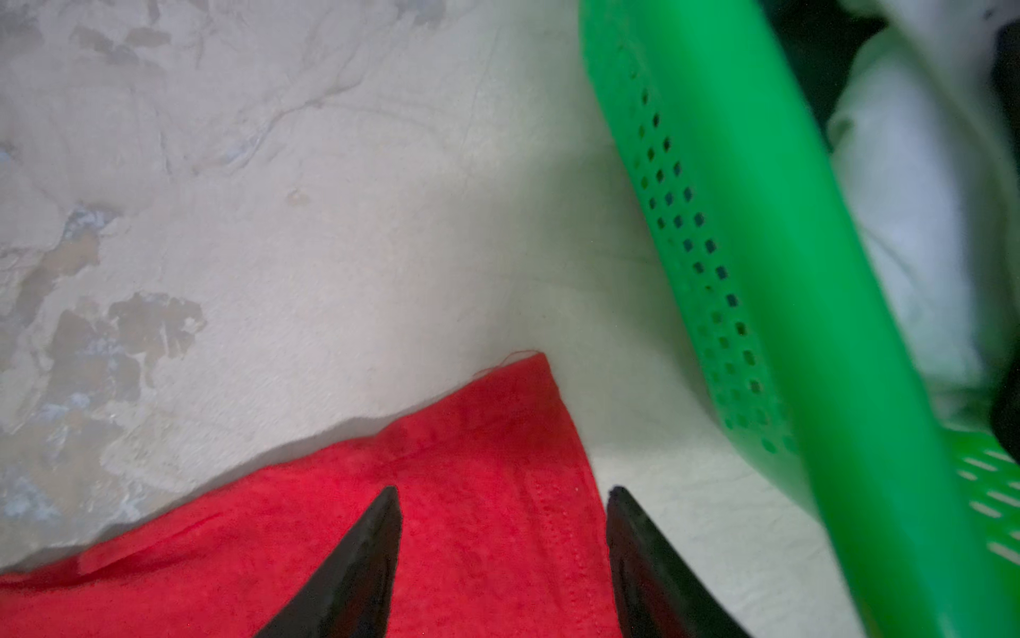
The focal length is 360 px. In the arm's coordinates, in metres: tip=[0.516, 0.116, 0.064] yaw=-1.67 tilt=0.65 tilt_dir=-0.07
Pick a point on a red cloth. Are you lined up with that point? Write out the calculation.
Red cloth: at (504, 561)
Where the gripper would land if it went straight down: (502, 480)
Error right in the picture ~ 0.001 m
Error up in the picture ~ -0.027 m
Picture right, in the arm's axes = (cos(yaw), sin(yaw)) = (cos(-1.67), sin(-1.67)) = (-0.099, -0.995)
Picture up, in the arm's axes = (-sin(yaw), cos(yaw)) = (0.995, -0.099)
Move = error right * picture right + error up * picture up = 0.001 * (-0.099, -0.995) + (-0.027) * (0.995, -0.099) = (-0.027, 0.002) m
Goal = tip + move = (0.516, 0.116) + (-0.027, 0.002) = (0.489, 0.118) m
Length of the move = sqrt((-0.027)**2 + 0.002**2) = 0.027 m
Lined up (within 0.02 m)? 0.027 >= 0.02, so no
